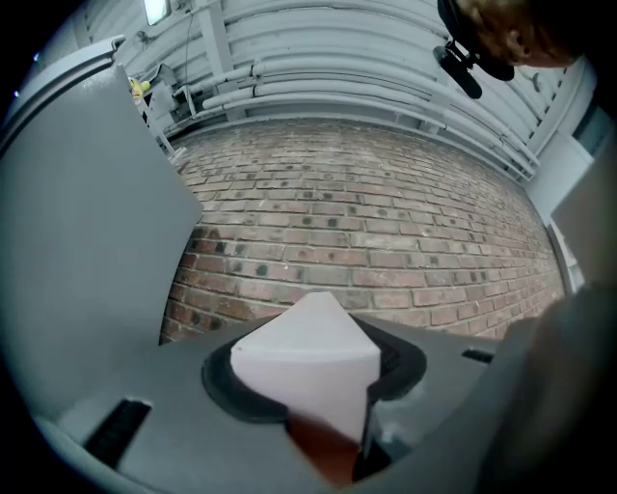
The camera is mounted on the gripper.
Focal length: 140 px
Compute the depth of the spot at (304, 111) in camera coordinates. 1046 millimeters
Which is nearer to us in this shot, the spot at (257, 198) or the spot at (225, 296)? the spot at (225, 296)
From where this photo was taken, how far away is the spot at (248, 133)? 825 millimeters
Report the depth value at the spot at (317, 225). 462 millimeters
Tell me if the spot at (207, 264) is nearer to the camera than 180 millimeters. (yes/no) no
